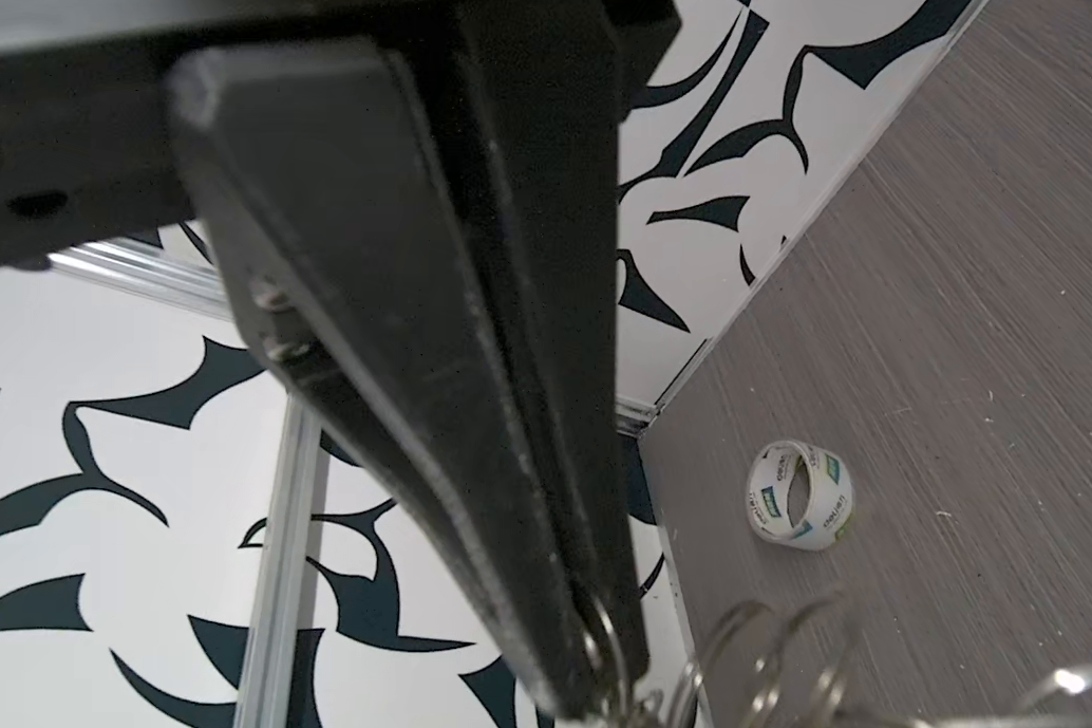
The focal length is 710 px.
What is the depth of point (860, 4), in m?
0.66
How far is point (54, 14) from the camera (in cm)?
6.4
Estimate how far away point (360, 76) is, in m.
0.07
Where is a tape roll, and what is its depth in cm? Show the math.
Pixel: (826, 510)
Edge pixels: (748, 483), (852, 507)
Size in pixels = √((852 − 748)² + (507 − 483)²) = 107 px
True size ≈ 9.6 cm
Distance from the camera = focal length × true size ÷ size in pixels = 710 × 9.6 ÷ 107 = 63.7 cm
